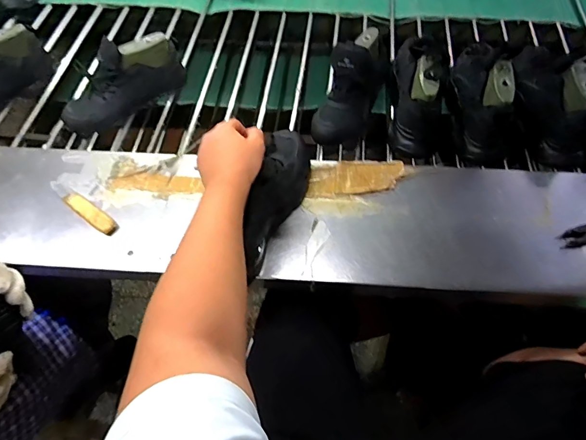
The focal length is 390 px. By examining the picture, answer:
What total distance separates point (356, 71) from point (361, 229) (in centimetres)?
31.1

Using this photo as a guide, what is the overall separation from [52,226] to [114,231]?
11.6 cm

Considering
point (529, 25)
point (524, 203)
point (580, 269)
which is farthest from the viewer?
point (529, 25)

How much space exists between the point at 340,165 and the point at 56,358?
25.60 inches

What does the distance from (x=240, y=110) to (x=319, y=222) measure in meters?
0.780

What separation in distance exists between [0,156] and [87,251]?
0.998 feet

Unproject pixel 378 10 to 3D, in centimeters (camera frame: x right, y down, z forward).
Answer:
(23.7, -57.1, 103.7)

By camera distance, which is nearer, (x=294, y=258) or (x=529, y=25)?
(x=294, y=258)

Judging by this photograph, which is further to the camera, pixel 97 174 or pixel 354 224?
pixel 97 174

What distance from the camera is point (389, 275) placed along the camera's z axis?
602 millimetres

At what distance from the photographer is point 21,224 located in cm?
72.0

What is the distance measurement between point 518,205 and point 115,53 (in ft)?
2.633

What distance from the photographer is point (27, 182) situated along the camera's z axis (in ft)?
2.478

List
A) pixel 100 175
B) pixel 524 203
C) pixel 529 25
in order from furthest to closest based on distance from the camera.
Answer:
pixel 529 25
pixel 100 175
pixel 524 203

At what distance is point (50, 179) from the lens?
0.748 m

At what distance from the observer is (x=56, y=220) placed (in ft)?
2.352

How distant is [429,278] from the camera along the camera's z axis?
1.938ft

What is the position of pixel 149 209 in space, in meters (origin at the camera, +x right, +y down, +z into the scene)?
(-0.248, -0.018, 0.704)

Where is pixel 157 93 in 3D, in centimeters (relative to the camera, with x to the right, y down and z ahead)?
(-29.5, -27.7, 88.0)

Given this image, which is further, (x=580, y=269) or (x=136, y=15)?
(x=136, y=15)

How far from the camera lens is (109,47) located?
779 mm

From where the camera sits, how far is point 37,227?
71.3 cm

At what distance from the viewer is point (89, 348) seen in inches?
33.18
